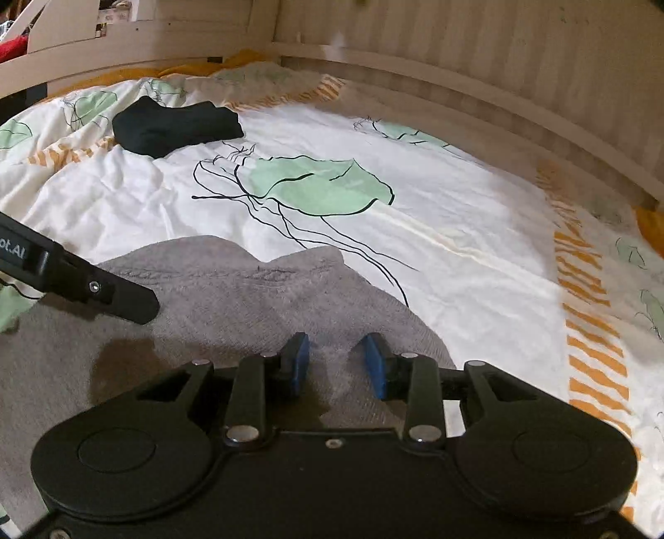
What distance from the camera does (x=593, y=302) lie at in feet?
1.006

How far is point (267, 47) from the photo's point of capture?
1.119 meters

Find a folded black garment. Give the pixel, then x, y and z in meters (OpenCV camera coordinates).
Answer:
(179, 124), at (-0.286, -0.272, 0.463)

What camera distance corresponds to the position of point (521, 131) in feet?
2.843

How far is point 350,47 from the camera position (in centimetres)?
101.6

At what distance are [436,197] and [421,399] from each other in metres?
0.449

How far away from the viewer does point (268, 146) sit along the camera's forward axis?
0.533m

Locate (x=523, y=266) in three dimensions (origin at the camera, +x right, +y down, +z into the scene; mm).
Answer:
(241, -9, 345)

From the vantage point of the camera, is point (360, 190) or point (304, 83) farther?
point (304, 83)

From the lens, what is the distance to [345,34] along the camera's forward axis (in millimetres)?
991

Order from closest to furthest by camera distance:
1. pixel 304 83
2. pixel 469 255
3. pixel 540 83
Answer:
pixel 469 255 < pixel 540 83 < pixel 304 83

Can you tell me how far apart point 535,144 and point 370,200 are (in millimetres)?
865

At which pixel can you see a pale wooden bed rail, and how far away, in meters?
(456, 83), 0.886 meters

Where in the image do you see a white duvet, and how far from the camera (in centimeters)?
(456, 207), 45.4 centimeters

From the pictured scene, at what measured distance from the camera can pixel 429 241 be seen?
13.62 inches

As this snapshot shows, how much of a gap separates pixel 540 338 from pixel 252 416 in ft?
0.926

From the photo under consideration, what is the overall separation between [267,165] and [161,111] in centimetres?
30.5

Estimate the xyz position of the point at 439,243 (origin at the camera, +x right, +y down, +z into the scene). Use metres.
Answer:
(0.120, -0.035, 0.345)

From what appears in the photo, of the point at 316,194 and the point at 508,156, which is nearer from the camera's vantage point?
the point at 316,194

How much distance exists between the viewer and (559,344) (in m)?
0.240
